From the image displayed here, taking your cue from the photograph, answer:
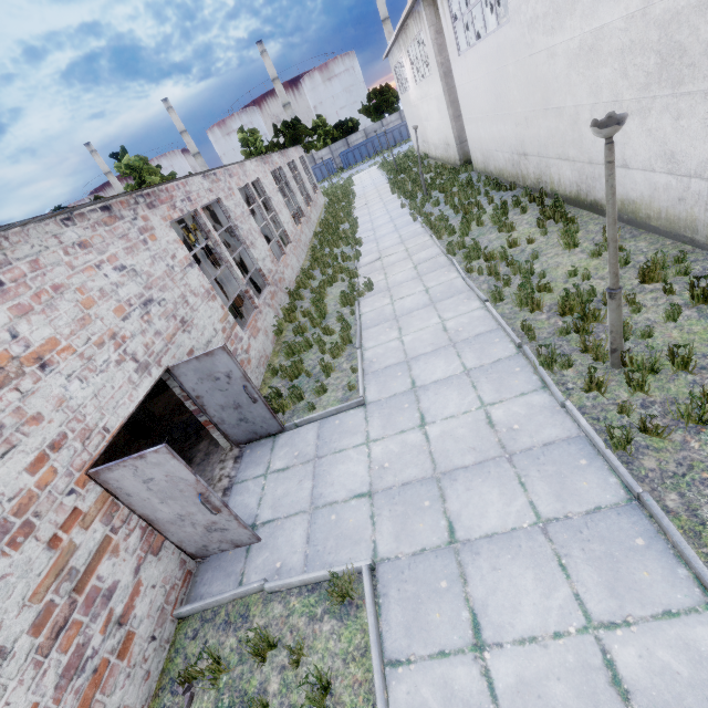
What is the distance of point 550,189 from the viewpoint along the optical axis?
37.2 feet

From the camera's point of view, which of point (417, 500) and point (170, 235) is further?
point (170, 235)

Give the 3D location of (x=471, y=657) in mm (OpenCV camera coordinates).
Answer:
(1105, 2848, 3320)

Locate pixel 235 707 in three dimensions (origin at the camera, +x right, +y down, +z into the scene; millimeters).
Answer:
(-1265, 3760, 3766)

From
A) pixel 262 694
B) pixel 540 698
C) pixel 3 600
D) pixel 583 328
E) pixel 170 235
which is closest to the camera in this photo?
pixel 540 698

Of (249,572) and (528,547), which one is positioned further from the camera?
(249,572)

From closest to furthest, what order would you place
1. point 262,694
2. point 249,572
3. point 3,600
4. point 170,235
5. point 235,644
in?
point 3,600 < point 262,694 < point 235,644 < point 249,572 < point 170,235

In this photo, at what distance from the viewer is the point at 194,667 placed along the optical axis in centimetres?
426

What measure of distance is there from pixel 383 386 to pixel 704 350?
4873 millimetres

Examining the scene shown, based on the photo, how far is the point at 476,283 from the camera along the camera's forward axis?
9016 millimetres

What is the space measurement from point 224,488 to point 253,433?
116cm

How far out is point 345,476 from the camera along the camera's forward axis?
5688 millimetres

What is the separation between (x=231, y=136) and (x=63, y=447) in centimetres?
9362

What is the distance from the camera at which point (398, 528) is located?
4625mm

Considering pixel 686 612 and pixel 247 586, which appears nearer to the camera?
pixel 686 612

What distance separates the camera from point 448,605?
372 centimetres

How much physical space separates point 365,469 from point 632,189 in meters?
8.35

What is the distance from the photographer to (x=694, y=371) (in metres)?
4.72

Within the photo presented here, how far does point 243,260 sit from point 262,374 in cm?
816

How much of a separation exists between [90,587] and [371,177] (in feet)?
118

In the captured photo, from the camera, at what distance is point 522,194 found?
12.6 m

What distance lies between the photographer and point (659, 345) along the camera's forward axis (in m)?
5.26

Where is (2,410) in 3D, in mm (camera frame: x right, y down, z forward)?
(-3750, 608, 3779)
